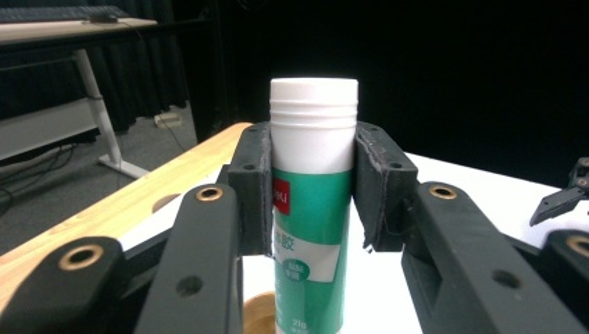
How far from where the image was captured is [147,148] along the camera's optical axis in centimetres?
182.4

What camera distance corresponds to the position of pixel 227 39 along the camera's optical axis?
0.971 metres

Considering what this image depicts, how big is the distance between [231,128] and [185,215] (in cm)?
50.4

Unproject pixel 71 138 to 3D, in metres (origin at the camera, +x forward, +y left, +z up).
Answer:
(1.711, 1.278, 0.167)

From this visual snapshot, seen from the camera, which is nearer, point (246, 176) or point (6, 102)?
point (246, 176)

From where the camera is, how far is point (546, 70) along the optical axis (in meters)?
0.533

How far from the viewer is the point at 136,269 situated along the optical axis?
0.064m

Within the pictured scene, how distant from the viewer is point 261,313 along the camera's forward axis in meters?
0.163

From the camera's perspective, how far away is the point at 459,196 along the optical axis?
0.236 feet

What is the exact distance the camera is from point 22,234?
1.204m

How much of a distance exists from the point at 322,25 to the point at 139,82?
1656 mm

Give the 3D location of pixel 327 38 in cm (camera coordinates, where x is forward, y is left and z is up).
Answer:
(76.0, -8.1, 32.6)

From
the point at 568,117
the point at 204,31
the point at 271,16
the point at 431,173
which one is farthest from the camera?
the point at 204,31

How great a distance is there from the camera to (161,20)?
1.954 metres

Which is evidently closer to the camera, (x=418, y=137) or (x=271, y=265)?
(x=271, y=265)

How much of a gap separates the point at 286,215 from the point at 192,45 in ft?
4.108

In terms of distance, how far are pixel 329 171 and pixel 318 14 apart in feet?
2.487

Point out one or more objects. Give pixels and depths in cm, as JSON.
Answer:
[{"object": "glue stick", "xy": [313, 202], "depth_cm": 9.3}]
